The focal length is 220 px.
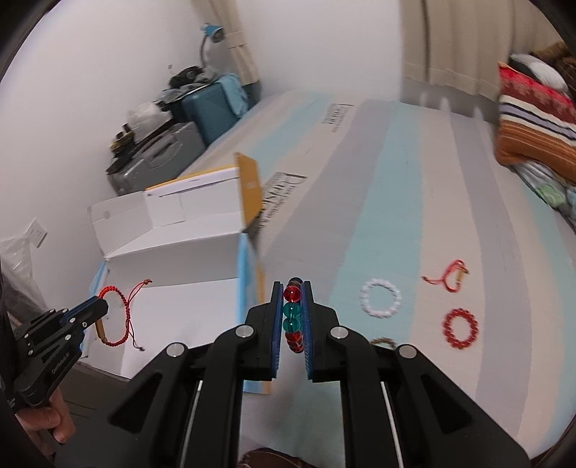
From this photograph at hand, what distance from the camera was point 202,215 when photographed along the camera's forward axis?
55.3 cm

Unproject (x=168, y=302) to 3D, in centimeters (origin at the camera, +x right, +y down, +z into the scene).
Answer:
(-26.2, 14.1, 39.6)

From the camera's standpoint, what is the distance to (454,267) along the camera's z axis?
34.6cm

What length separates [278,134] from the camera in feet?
2.72

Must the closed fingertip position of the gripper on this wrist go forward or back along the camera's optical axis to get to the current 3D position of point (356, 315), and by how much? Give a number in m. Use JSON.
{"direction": "forward", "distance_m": 0.203}

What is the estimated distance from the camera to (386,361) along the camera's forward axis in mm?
62

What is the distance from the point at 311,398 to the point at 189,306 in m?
0.28

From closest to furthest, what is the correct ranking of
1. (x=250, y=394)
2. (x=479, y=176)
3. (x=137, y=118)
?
(x=250, y=394) < (x=479, y=176) < (x=137, y=118)

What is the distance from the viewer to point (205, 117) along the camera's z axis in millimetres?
882

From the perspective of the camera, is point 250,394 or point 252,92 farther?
point 252,92

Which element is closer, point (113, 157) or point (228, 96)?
point (113, 157)

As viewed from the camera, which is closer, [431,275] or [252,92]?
[431,275]

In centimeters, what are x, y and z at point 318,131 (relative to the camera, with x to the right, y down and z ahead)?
(9.5, -40.7, 80.3)

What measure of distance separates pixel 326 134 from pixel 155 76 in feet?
3.09

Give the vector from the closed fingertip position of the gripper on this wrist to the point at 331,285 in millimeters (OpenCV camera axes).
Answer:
(64, 51, 246)

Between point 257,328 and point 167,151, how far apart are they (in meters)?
0.94

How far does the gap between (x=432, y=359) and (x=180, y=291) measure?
0.48 meters

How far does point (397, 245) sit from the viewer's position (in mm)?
409

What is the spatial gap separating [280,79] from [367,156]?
81.1 centimetres

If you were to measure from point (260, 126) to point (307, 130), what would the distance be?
0.22 m

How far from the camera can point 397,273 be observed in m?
0.37

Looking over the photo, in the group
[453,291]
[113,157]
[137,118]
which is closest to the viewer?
[453,291]

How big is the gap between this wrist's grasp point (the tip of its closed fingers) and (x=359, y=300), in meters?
0.25

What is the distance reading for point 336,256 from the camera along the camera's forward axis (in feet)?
1.36

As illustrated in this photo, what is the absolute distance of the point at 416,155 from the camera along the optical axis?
0.61m

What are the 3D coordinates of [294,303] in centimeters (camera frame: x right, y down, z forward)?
(0.0, 3.5, 11.1)

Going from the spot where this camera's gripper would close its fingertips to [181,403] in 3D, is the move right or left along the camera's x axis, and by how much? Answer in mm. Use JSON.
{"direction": "left", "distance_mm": 34}
